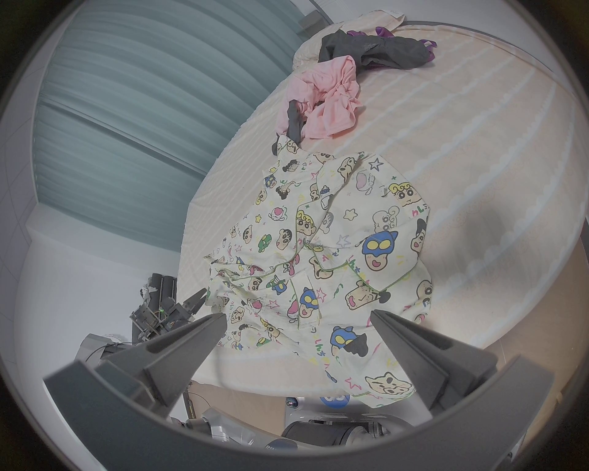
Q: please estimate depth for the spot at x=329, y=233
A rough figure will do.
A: About 0.27 m.
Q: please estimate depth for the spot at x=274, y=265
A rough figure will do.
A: About 0.33 m.
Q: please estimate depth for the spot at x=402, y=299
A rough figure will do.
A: About 0.17 m.
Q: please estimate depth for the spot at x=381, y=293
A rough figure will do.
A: About 0.18 m.
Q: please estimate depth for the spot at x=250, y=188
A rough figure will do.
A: About 0.52 m.
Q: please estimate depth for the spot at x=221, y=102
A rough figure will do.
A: About 1.02 m.
